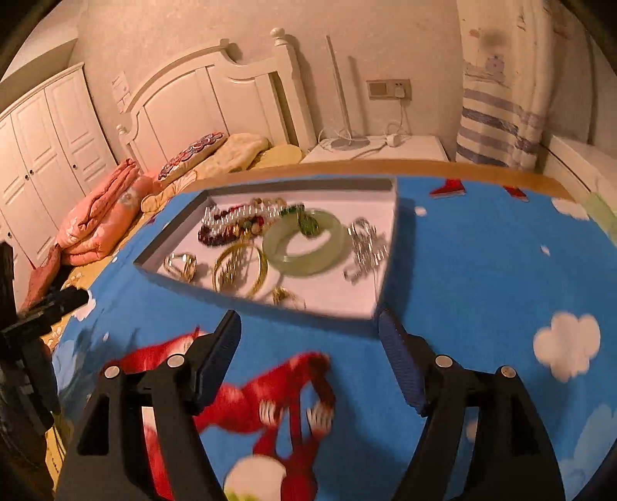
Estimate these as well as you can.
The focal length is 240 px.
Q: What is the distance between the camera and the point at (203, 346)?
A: Roughly 0.081 m.
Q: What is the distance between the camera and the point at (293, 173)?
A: Roughly 0.387 m.
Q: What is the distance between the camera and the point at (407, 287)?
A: Roughly 0.175 m.
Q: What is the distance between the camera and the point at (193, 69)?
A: Roughly 0.816 m.
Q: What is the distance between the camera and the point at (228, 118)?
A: Roughly 1.010 m.
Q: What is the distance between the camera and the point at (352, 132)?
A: Roughly 0.929 m.
